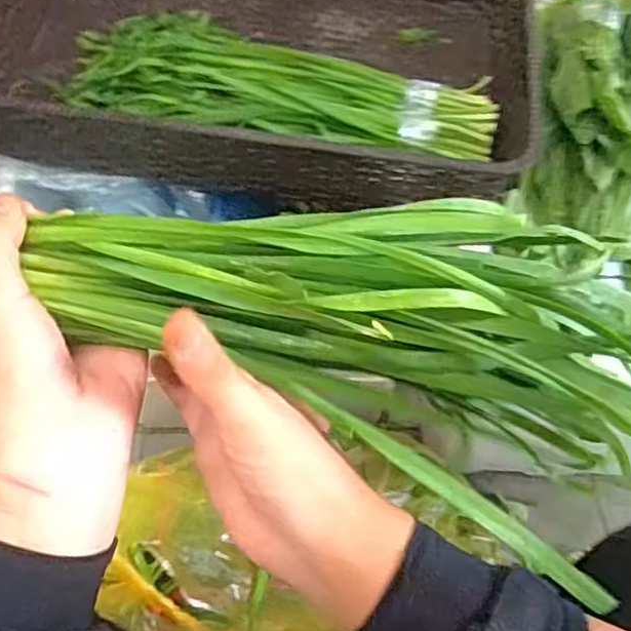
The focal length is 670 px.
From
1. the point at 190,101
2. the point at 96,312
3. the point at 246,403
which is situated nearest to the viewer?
the point at 246,403

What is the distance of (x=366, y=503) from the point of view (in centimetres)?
29.5

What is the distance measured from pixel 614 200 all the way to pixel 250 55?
41.0 centimetres

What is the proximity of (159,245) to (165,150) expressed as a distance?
0.372m

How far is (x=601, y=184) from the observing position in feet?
2.277

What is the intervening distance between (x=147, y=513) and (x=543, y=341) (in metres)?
0.439

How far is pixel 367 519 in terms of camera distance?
291mm

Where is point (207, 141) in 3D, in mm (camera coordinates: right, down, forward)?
(-103, -166, 637)

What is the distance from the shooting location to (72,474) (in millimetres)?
269

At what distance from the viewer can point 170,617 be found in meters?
0.586

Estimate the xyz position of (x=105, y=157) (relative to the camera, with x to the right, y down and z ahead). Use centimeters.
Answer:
(-21.3, -16.0, 67.5)

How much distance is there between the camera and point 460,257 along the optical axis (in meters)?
0.321

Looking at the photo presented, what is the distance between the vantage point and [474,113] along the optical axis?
27.43 inches

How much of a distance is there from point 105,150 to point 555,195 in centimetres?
47.7

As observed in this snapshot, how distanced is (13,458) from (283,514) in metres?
0.112

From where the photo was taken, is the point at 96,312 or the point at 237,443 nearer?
the point at 237,443

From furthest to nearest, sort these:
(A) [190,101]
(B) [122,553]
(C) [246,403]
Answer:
(A) [190,101] > (B) [122,553] > (C) [246,403]

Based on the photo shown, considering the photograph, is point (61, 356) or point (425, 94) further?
point (425, 94)

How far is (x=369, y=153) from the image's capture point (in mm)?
642

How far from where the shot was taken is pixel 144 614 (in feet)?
1.897

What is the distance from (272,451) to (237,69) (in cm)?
53.6

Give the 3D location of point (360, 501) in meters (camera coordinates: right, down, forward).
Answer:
(0.020, 0.082, 0.294)

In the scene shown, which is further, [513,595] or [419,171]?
[419,171]
